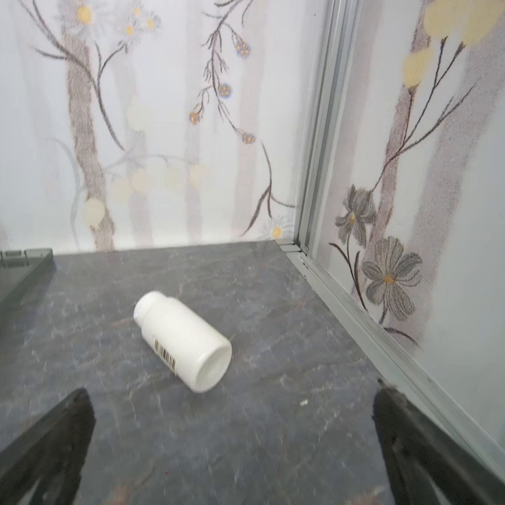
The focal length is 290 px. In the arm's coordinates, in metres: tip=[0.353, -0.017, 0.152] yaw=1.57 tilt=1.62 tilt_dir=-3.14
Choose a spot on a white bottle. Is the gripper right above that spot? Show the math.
White bottle: pixel (184, 339)
Where the gripper would land: below the picture
Error right in the picture: about -0.040 m
Error up in the picture: about 0.138 m
Picture right, in the arm's axes = (cos(yaw), sin(yaw)) = (cos(1.57), sin(1.57)) = (0.001, 1.000)
Picture up, in the arm's axes = (-sin(yaw), cos(yaw)) = (-1.000, 0.001)
Move = error right * picture right + error up * picture up = -0.040 * (0.001, 1.000) + 0.138 * (-1.000, 0.001) = (-0.138, -0.040) m
Goal = tip + move = (0.353, -0.017) + (-0.138, -0.040) = (0.215, -0.057) m
Length of the move = sqrt((-0.138)^2 + (-0.040)^2) = 0.144 m
Lined up (within 0.02 m)? 0.144 >= 0.02, so no
